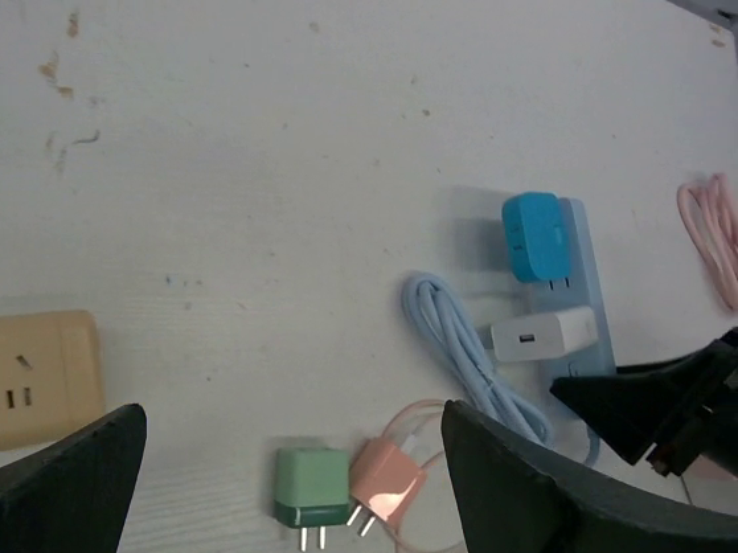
[request] In a photo editor, should I drag the tan cube adapter right or left to bring it horizontally closer to the plug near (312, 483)?
[reply] Right
[request] To put the tan cube adapter dead centre, is aiming the camera a bit more to the left the correct fix?
[reply] Yes
